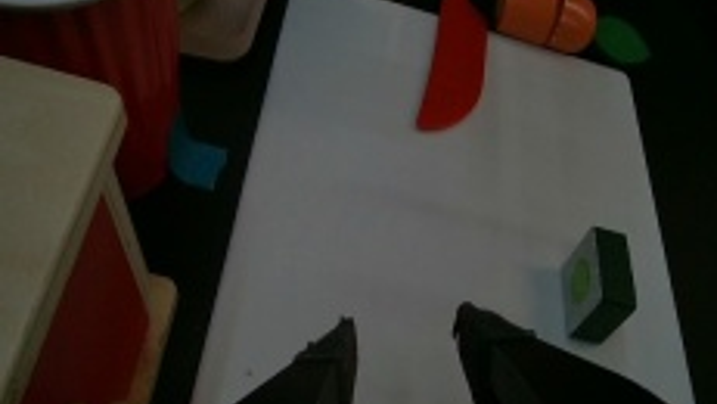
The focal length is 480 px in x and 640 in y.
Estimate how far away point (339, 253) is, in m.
0.266
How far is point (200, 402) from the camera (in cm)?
22.0
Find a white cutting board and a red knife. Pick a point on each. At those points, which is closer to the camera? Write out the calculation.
White cutting board: at (346, 209), depth ≈ 27.7 cm
Red knife: at (454, 88), depth ≈ 33.1 cm
Compare the depths: 27.7 < 33.1
Closer to the camera: white cutting board
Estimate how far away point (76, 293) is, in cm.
15.1
